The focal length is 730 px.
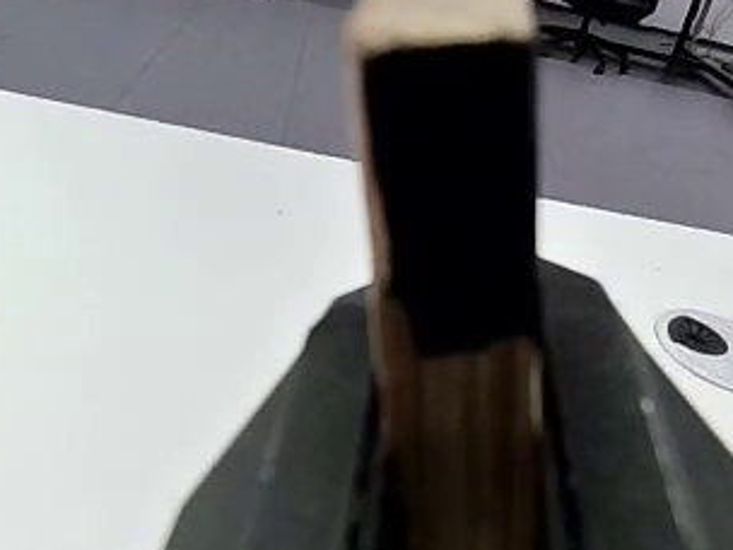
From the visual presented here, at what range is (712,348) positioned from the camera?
1.063ft

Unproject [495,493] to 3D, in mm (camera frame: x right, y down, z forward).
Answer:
(12, 20, 67)

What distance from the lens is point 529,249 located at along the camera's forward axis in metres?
0.059

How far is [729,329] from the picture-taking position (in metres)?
0.343

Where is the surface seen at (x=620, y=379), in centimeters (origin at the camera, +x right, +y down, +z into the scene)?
(2.4, 1.0, 6.7)

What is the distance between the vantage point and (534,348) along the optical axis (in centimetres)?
6.3

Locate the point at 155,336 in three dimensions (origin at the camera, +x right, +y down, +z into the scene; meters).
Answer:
(-0.074, 0.022, 0.264)

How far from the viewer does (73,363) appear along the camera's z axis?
24.7 cm

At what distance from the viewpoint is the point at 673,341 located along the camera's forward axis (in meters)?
0.321

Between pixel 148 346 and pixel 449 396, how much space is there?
0.214 metres

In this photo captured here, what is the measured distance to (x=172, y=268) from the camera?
0.978ft

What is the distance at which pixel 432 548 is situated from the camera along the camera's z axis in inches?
2.77

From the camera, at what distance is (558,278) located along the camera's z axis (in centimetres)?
8.0

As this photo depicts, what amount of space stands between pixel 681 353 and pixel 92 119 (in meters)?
0.310
